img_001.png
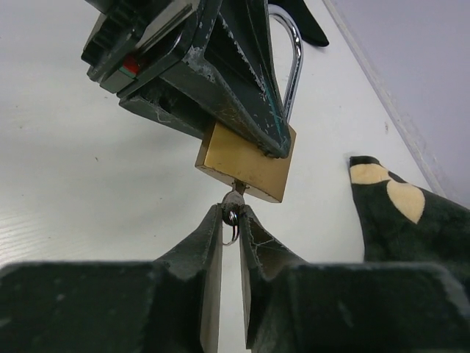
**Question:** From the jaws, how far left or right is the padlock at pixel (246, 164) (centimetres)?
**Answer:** 0.8 cm right

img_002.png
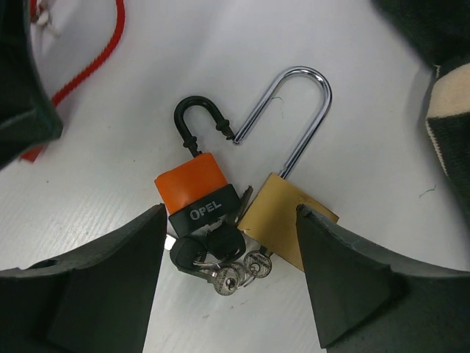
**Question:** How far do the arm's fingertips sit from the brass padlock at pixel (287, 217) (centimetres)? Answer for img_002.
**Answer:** approximately 5.5 cm

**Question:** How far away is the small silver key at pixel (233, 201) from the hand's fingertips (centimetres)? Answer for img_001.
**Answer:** approximately 1.2 cm

